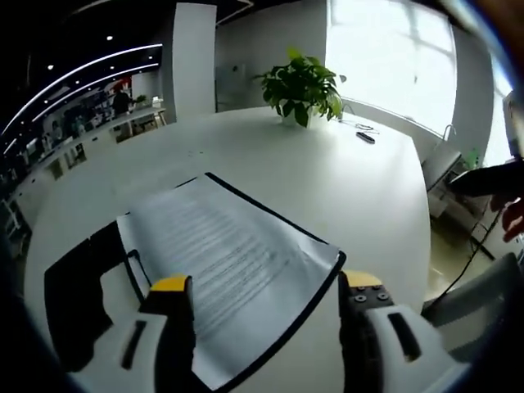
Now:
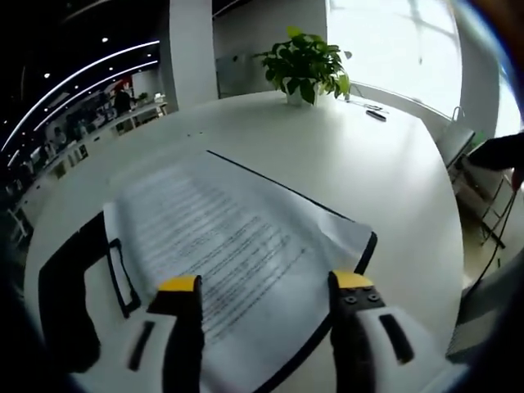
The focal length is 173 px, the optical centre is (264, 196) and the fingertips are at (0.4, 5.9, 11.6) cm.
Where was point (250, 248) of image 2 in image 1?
[247, 261]
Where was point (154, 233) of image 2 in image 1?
[168, 246]
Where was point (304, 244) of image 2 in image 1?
[288, 257]
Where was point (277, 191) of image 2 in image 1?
[267, 218]
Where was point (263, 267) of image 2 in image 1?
[256, 275]
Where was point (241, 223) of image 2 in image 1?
[240, 241]
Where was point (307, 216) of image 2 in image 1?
[290, 239]
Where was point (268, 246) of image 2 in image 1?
[260, 260]
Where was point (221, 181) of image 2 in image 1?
[222, 205]
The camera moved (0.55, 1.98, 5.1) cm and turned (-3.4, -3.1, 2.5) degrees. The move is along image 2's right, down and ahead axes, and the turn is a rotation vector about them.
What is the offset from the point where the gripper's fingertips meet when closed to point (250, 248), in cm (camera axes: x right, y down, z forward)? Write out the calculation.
Match in image 1: (247, 261)
Lens distortion: small
Without the rotation = (247, 261) rotated by (3.4, 3.1, -2.5) degrees = (259, 250)
Parallax in x = 259 - 250 = 9 px, too small to triangulate
Estimated depth: about 14.2 cm
Right of the camera = (x - centre x) * depth / focal length = (250 - 264) * 14.2 / 173 = -1.1 cm
Down from the camera = (y - centre y) * depth / focal length = (248 - 196) * 14.2 / 173 = 4.3 cm
From the fingertips = (right, down, depth) - fingertips = (-1.1, 4.3, 14.2) - (0.4, 5.9, 11.6) = (-1.5, -1.6, 2.6) cm
Between the fingers? no
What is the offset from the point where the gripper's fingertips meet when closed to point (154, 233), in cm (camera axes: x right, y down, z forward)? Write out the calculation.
Match in image 1: (168, 246)
Lens distortion: too large to triangulate
Estimated depth: about 15.2 cm
Right of the camera: about -11.6 cm
Down from the camera: about 3.9 cm
From the fingertips = (right, down, depth) - fingertips = (-11.6, 3.9, 15.2) - (0.4, 5.9, 11.6) = (-12.0, -2.0, 3.6) cm
Between the fingers? no
